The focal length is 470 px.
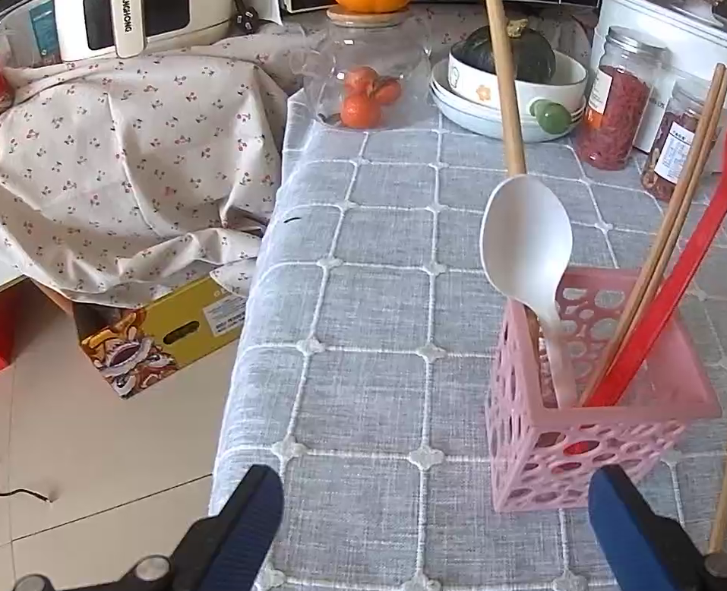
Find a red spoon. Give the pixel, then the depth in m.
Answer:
[719,207], 0.147 m

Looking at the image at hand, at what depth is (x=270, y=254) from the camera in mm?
347

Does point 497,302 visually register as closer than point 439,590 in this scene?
No

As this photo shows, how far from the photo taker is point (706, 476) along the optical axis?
0.198 metres

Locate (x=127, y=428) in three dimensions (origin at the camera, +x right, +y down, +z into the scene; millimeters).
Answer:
(-348, 179, 595)

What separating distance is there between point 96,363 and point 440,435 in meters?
0.514

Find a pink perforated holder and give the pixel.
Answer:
(595, 404)

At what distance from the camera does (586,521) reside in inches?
7.63

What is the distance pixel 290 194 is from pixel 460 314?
195 mm

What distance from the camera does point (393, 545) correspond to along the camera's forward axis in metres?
0.195

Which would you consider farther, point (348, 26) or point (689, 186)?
point (348, 26)

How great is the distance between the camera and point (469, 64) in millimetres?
426

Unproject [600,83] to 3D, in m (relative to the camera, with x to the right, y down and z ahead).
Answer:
(0.213, -0.209, 0.369)

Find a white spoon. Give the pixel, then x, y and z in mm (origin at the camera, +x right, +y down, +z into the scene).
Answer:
(526, 244), at (56, -19, 155)

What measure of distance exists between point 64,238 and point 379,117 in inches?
15.83

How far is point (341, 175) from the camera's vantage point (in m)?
0.405

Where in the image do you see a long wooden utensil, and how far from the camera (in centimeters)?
[502,39], 13.2 centimeters

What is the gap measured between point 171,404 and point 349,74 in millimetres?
490

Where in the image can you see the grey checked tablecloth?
[394,404]

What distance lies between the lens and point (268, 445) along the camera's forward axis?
0.774 feet

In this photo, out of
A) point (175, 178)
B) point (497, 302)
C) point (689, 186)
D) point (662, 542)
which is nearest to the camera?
point (662, 542)

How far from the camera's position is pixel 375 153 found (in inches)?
17.00

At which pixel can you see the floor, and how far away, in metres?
[74, 479], 0.540 metres
